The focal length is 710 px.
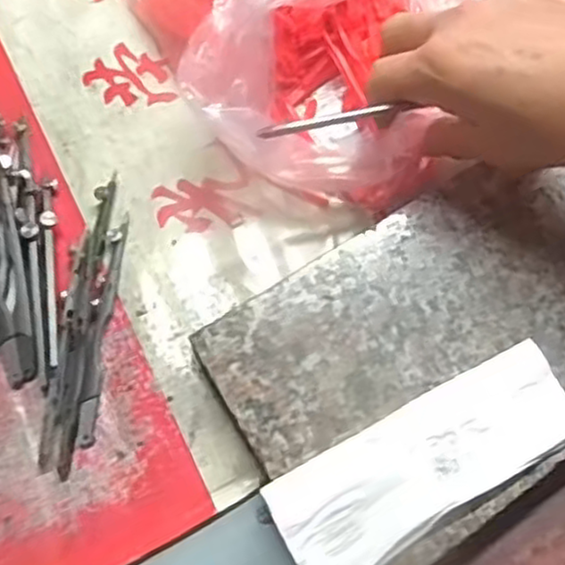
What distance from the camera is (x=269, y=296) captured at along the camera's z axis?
12.72 inches

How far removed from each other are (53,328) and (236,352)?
3.50 inches

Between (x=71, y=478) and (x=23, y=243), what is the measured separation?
0.110 meters

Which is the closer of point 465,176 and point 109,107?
point 465,176

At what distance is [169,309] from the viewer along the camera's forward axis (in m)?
0.348

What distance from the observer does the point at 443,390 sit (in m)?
0.301

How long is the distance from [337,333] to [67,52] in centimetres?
22.1

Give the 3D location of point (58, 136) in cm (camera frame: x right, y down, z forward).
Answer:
(-11.4, -7.6, 38.5)

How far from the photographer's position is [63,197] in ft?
1.222

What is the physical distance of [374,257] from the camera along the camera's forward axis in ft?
1.065

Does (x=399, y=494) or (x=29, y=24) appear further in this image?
(x=29, y=24)

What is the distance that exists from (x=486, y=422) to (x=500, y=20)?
6.51 inches

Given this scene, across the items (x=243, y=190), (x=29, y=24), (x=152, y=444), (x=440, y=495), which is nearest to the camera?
(x=440, y=495)

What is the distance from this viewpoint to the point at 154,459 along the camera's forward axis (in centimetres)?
32.6

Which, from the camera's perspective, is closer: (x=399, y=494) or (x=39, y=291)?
(x=399, y=494)

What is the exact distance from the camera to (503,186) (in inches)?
13.23

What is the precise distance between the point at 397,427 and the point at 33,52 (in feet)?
0.919

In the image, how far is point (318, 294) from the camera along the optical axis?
321 mm

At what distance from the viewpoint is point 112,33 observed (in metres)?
0.402

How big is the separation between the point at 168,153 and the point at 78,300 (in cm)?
8.8

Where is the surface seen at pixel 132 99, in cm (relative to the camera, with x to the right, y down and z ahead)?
(-7.8, -9.8, 38.9)

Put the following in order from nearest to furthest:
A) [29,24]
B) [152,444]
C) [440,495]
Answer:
[440,495] < [152,444] < [29,24]

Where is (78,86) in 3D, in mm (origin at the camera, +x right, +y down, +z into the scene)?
(-107, -105, 393)
